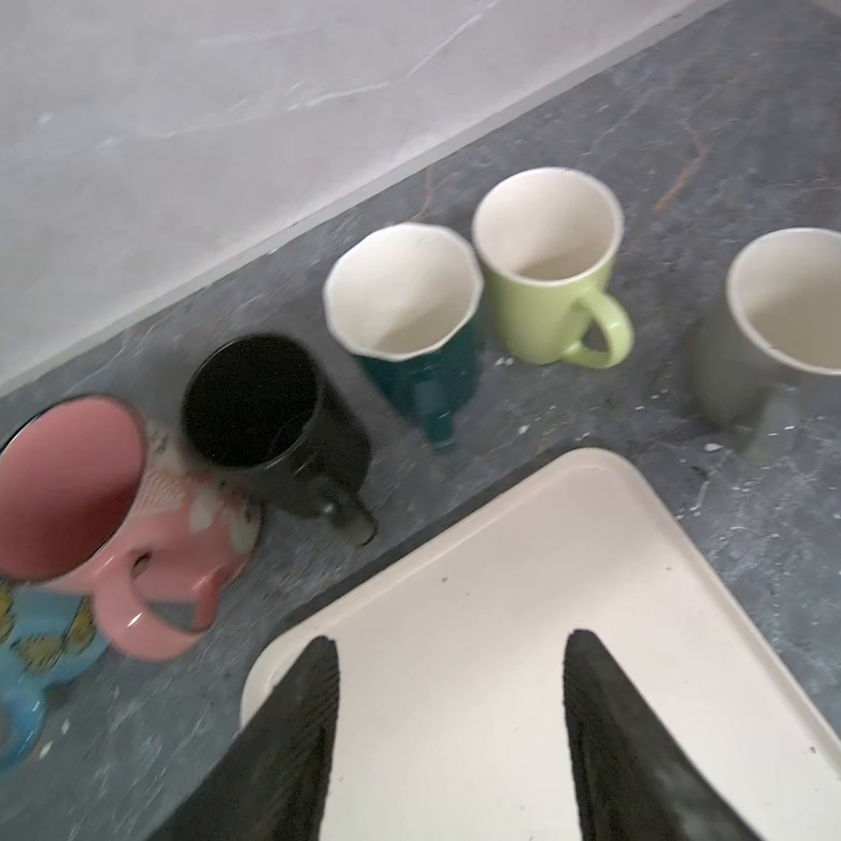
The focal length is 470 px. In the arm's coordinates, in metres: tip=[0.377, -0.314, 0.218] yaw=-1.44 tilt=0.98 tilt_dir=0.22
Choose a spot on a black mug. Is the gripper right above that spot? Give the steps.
Black mug: pixel (258, 401)
Spot straight below the gripper: (495, 674)
Gap right in the image ≈ -0.139 m
Gap up in the image ≈ 0.144 m
Image right, in the arm's axes = (cos(yaw), sin(yaw)) = (cos(-1.44), sin(-1.44)) = (0.130, -0.991)
Image up, in the arm's axes = (-sin(yaw), cos(yaw)) = (0.991, 0.130)
Move = gap right · image right + gap up · image up = -0.139 · (0.130, -0.991) + 0.144 · (0.991, 0.130) = (0.125, 0.156) m
Target = tip + move = (0.377, -0.314) + (0.125, 0.156) = (0.502, -0.158) m
Length of the move = √(0.125² + 0.156²) = 0.200 m
Lined up (within 0.02 m)? 0.200 ≥ 0.02, so no
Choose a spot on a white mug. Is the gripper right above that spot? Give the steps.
White mug: pixel (814, 317)
Spot straight below the gripper: (495, 674)
Gap right in the image ≈ 0.182 m
Gap up in the image ≈ 0.153 m
Image right, in the arm's axes = (cos(yaw), sin(yaw)) = (cos(-1.44), sin(-1.44)) = (0.130, -0.991)
Image up, in the arm's axes = (-sin(yaw), cos(yaw)) = (0.991, 0.130)
Move = gap right · image right + gap up · image up = 0.182 · (0.130, -0.991) + 0.153 · (0.991, 0.130) = (0.175, -0.160) m
Target = tip + move = (0.377, -0.314) + (0.175, -0.160) = (0.552, -0.474) m
Length of the move = √(0.175² + (-0.160)²) = 0.237 m
Lined up (within 0.02 m)? 0.237 ≥ 0.02, so no
